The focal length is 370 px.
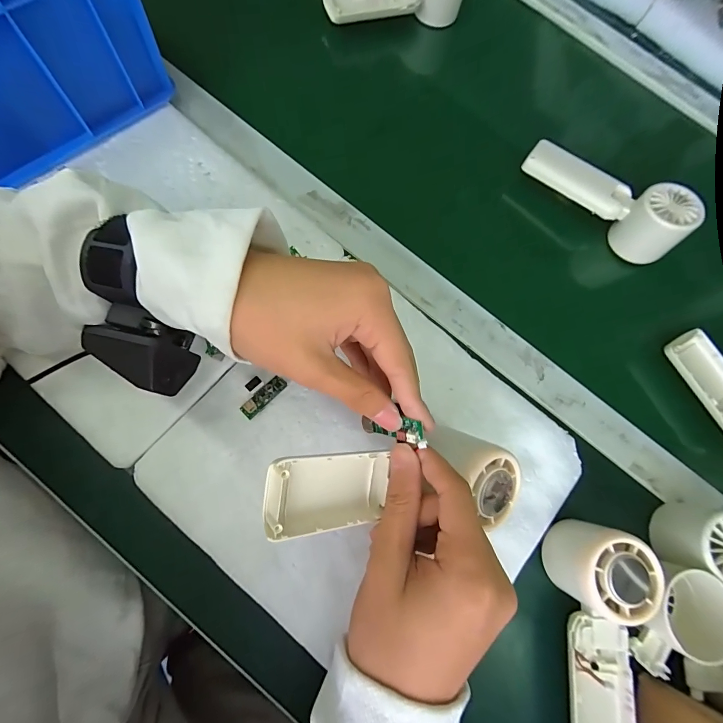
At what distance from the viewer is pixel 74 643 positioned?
0.967ft

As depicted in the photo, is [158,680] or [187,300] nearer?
[187,300]

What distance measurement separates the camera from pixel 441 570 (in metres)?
0.172

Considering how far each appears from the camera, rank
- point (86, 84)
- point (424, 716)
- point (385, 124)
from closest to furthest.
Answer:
point (424, 716), point (86, 84), point (385, 124)

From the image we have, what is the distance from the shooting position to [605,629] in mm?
258

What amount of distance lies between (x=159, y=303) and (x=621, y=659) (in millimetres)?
378

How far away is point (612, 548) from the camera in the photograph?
251mm

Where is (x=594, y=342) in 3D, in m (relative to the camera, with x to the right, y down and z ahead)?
(0.356, -0.030, 0.567)

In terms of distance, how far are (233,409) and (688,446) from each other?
0.440 m

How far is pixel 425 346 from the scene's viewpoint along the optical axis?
31.6 cm

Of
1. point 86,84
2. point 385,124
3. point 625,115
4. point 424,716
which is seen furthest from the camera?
point 625,115

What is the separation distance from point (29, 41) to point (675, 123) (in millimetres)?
787

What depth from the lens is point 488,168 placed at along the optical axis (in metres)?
0.463

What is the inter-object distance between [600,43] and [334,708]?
28.00 inches

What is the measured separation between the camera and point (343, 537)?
0.891 ft

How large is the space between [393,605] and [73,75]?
0.429 m

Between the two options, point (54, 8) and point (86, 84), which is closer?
point (54, 8)

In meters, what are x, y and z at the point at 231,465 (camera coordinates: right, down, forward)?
(-0.098, 0.078, 0.275)

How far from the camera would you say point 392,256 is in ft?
1.149

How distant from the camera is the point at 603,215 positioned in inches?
14.56

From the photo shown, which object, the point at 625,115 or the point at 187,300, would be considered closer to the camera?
the point at 187,300

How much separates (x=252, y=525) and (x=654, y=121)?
776mm

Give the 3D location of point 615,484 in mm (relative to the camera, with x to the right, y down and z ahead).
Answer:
(221, 108, 325)
